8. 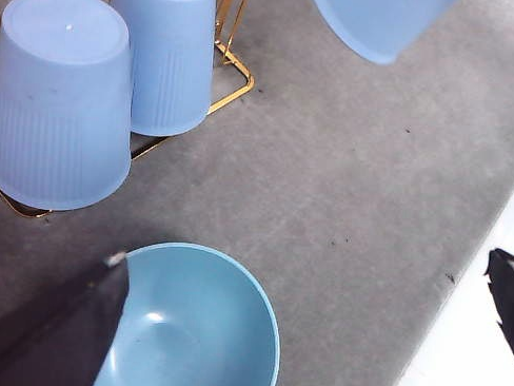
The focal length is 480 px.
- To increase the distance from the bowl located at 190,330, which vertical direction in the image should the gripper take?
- up
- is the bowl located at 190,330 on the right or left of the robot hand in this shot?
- left
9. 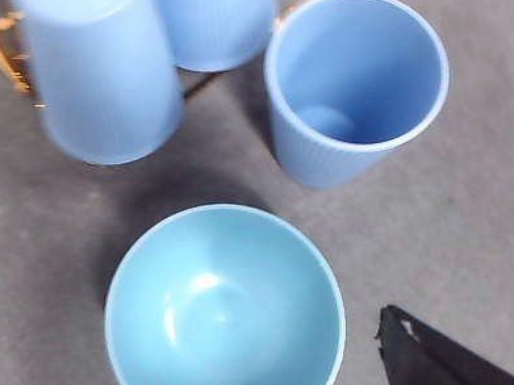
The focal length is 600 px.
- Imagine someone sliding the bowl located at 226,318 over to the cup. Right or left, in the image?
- left
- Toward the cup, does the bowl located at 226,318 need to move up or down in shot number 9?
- up
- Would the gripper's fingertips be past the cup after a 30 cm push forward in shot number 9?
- yes
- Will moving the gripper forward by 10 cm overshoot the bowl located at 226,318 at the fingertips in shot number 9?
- no
